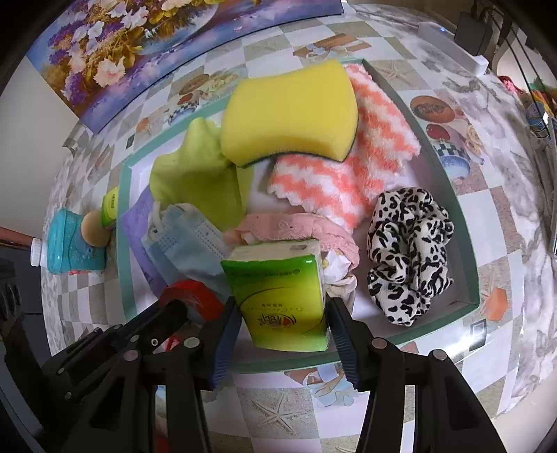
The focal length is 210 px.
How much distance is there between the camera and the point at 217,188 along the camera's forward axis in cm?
16.5

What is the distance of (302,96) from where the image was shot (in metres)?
0.11

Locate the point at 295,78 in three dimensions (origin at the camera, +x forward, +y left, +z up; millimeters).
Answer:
(114, -9, 115)

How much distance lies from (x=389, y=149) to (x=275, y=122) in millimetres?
75

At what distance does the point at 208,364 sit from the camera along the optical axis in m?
0.07

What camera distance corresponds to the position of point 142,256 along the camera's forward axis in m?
0.16

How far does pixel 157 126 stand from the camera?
234 mm

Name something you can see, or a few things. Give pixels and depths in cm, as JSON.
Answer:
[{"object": "teal tray", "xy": [466, 255], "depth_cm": 10.6}, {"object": "green tissue pack", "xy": [282, 296], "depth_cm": 10.0}]

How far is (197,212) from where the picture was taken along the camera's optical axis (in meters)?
0.14

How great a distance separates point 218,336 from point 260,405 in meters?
0.12

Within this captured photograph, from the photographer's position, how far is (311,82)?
109 millimetres

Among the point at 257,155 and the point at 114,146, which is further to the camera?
the point at 114,146

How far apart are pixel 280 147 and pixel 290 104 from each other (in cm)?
3.1

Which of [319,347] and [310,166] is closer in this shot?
[319,347]

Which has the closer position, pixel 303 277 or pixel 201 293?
pixel 303 277

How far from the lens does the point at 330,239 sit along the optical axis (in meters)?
0.11

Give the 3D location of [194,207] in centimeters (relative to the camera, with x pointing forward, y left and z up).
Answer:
(14.4, 6.4, 2.8)

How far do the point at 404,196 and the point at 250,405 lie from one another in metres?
0.21
